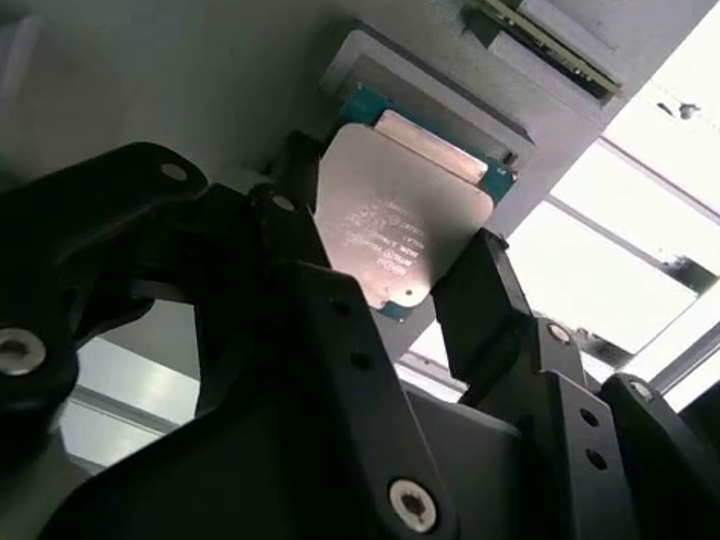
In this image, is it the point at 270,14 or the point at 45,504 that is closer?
the point at 45,504

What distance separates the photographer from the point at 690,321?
0.21 meters

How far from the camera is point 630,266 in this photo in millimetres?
200

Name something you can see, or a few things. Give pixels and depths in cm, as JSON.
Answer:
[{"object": "cpu", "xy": [397, 221], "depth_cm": 14.4}]

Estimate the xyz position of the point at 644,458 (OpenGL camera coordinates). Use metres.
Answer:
(0.047, -0.031, -0.102)

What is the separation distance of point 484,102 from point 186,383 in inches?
5.73

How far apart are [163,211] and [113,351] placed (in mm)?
134

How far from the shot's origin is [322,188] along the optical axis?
138 mm

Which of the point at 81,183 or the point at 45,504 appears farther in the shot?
the point at 81,183

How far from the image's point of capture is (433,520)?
63 mm

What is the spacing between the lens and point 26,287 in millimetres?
69

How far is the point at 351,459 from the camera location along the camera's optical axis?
6.4cm

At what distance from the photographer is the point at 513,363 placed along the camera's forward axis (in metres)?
0.12

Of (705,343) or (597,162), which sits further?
(705,343)

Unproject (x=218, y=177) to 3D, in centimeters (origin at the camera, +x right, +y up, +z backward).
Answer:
(-2.8, 1.8, -11.9)

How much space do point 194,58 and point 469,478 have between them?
0.12m

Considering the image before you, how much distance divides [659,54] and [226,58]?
0.369 ft

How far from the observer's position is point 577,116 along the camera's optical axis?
0.16m
